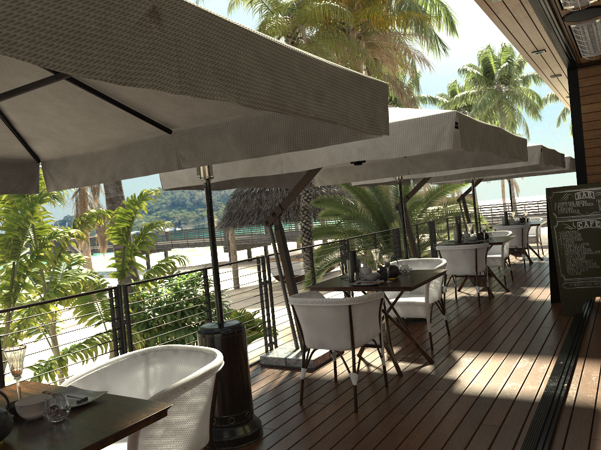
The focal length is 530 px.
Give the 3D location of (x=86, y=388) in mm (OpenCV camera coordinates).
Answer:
(-966, 737, 2398)

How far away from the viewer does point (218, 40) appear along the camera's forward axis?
123 cm

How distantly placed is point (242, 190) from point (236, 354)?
2161cm

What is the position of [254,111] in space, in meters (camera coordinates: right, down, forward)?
(-0.21, -0.53, 2.45)

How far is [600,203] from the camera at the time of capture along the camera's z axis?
5826 millimetres

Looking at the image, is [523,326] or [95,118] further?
[523,326]

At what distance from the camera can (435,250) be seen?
9671 mm

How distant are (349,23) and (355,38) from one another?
535mm

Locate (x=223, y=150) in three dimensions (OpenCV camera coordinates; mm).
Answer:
(-379, -367, 2586)

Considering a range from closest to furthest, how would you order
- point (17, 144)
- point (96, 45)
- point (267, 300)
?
point (96, 45)
point (17, 144)
point (267, 300)

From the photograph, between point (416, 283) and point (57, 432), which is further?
point (416, 283)

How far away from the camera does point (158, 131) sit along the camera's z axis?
109 inches

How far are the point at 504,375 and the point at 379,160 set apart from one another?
261cm

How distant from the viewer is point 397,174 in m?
5.66

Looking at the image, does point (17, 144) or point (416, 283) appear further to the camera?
point (416, 283)

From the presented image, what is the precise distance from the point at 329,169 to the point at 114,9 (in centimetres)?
518

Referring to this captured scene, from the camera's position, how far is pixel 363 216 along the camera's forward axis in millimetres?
13466

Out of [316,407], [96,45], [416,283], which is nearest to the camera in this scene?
[96,45]

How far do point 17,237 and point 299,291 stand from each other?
614 inches

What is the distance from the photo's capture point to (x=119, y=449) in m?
2.30

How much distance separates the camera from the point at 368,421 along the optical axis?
3.44m

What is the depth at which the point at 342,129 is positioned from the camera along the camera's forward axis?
87.7 inches

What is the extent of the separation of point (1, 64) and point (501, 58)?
1900 inches
